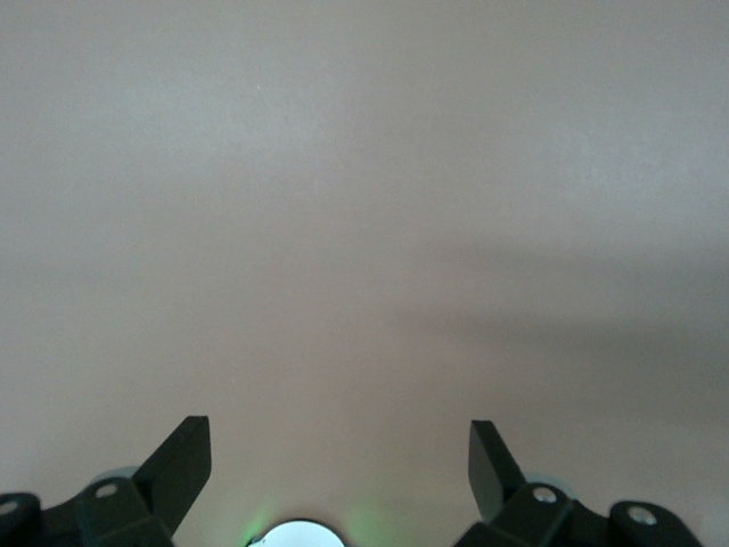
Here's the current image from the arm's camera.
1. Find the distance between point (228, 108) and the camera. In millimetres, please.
Its depth is about 564 millimetres.
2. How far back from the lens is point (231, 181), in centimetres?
58.3 centimetres or so.
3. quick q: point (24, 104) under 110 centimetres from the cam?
Yes
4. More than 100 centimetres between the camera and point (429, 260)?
No
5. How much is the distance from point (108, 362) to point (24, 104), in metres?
About 0.362 metres.
